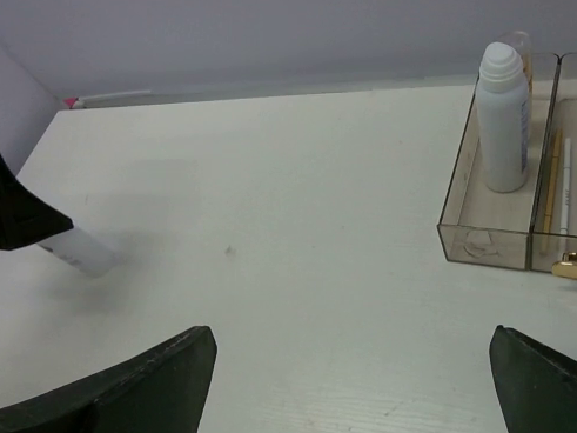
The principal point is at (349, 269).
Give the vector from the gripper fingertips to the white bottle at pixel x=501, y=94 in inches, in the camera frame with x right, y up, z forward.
(4.9, 6.5, 9.0)
